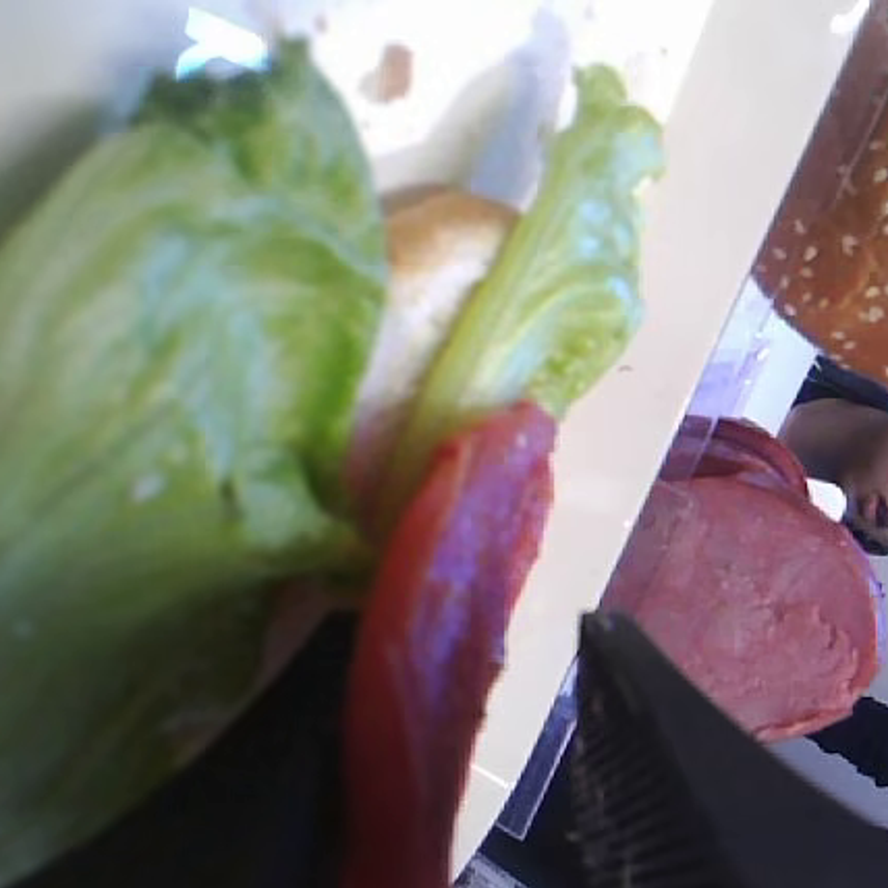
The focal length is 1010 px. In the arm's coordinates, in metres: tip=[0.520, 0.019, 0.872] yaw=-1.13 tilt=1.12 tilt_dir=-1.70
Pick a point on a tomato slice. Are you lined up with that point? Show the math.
Tomato slice: pixel (432, 708)
Going straight down, the gripper lands at: (276, 578)
Gap right in the picture ≈ -0.013 m, ignoring height (the point only appears right of the landing spot because of the viewpoint)
Gap up in the picture ≈ 0.018 m, ignoring height (the point only appears below the landing spot because of the viewpoint)
Picture right, in the arm's axes = (cos(yaw), sin(yaw)) = (cos(-1.13), sin(-1.13)) = (0.427, -0.904)
Picture up, in the arm's axes = (-sin(yaw), cos(yaw)) = (0.904, 0.427)
Move = gap right * picture right + gap up * picture up = -0.013 * (0.427, -0.904) + 0.018 * (0.904, 0.427) = (0.011, 0.019) m
Goal = tip + move = (0.520, 0.019) + (0.011, 0.019) = (0.531, 0.038) m
Length of the move = sqrt(0.011^2 + 0.019^2) = 0.022 m
Lined up (within 0.02 m)? 0.022 >= 0.02, so no
